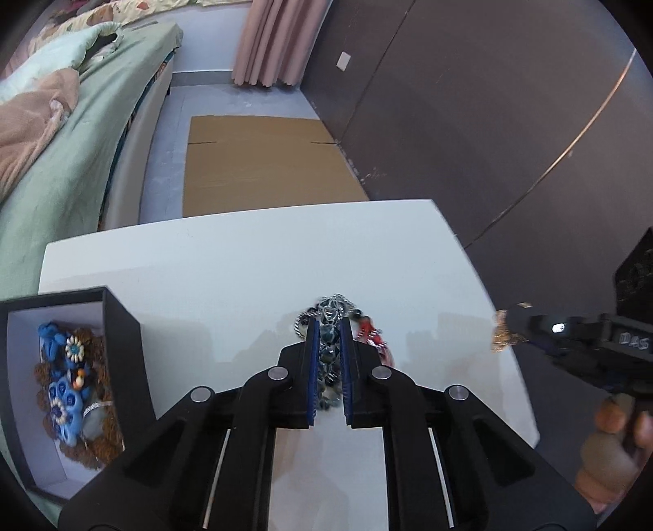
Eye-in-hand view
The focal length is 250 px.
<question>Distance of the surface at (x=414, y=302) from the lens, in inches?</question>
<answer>around 8.7 inches</answer>
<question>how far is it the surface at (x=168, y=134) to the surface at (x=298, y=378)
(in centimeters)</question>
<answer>around 117.7 centimeters</answer>
